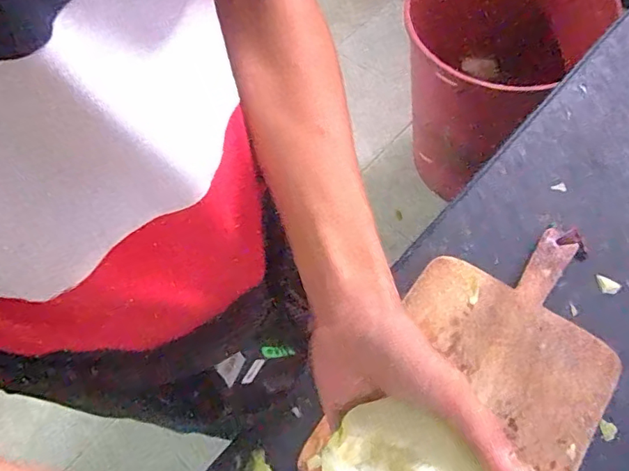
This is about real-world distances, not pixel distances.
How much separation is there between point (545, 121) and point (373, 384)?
54.6cm

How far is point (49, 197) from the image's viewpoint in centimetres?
26.2

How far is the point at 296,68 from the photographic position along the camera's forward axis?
33.9 cm

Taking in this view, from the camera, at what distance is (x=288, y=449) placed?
54.9 centimetres

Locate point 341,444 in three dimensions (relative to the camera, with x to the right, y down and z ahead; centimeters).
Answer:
(1.6, 11.6, 28.3)

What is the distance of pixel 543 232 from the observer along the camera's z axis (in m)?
0.59

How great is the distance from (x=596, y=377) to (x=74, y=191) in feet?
1.65

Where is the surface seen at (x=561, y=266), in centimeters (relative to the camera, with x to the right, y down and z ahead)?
(29.0, 3.6, 57.5)

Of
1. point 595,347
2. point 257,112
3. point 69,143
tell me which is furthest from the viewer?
point 595,347

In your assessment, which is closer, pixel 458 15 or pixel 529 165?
pixel 529 165

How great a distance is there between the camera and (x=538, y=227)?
0.61 meters

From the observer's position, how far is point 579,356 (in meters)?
0.52

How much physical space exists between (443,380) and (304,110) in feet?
0.61

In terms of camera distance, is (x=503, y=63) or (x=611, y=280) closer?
(x=611, y=280)

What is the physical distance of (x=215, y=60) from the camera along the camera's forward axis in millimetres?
329

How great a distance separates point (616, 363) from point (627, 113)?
1.176 ft

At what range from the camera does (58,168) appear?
0.26 meters

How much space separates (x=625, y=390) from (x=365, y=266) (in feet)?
1.32

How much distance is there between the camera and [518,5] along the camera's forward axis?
4.385 ft

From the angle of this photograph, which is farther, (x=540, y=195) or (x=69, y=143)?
(x=540, y=195)

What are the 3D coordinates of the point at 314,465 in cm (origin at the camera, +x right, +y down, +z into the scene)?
(0.2, 22.8, 51.0)

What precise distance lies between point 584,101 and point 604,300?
29.4 centimetres

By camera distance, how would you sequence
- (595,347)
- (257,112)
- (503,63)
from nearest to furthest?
(257,112) < (595,347) < (503,63)
